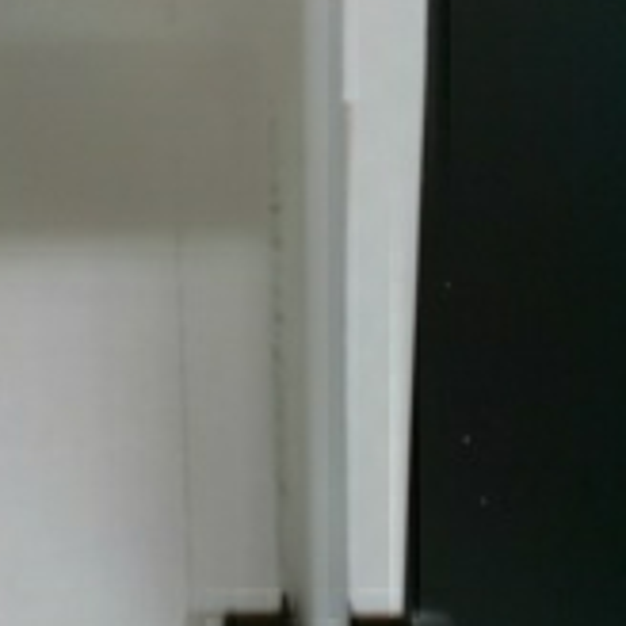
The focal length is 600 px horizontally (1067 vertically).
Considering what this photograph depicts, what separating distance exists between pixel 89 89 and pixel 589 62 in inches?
6.40

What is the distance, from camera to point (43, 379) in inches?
5.17

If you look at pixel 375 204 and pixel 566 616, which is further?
pixel 566 616

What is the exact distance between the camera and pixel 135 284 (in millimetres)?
132

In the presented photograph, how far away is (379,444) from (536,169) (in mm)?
81

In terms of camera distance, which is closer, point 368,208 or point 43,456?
point 43,456

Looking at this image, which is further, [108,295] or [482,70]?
[482,70]

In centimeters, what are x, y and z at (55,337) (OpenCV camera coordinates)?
(-5.7, 0.3, 13.1)

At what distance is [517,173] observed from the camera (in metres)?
0.20

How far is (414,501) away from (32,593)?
0.12 metres

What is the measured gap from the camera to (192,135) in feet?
0.43

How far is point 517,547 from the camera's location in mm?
211

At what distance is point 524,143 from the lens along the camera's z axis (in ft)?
0.67

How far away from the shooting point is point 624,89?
0.21 meters

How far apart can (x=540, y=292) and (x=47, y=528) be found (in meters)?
0.16

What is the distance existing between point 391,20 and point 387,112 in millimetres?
14

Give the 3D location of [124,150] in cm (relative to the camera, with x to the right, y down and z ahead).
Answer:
(-4.1, -2.0, 12.9)

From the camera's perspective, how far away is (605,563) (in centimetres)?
22.1

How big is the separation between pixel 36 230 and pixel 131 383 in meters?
0.03

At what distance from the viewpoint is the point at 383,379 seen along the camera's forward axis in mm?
169

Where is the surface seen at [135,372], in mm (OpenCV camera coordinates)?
(-40, 8, 134)

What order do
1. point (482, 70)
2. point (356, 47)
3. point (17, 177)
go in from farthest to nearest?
point (482, 70) > point (356, 47) > point (17, 177)

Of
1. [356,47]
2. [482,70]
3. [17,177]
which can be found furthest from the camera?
[482,70]
